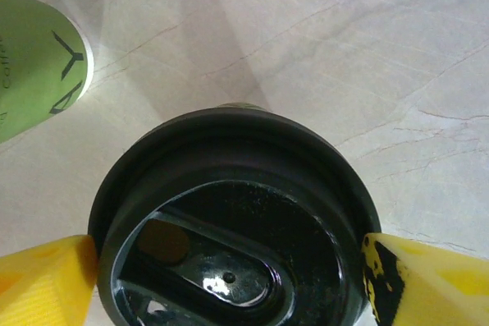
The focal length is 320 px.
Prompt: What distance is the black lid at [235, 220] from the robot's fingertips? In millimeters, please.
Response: The gap is 12 millimeters.

